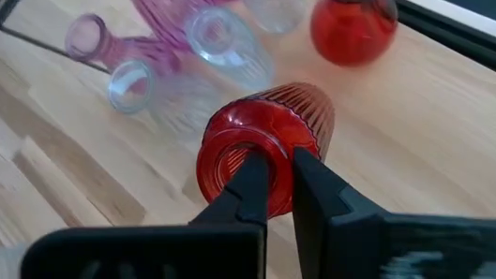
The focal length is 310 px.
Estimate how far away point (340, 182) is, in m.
0.078
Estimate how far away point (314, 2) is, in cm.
29.1
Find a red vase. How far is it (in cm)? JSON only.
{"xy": [355, 13], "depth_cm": 20.0}
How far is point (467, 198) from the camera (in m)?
0.228
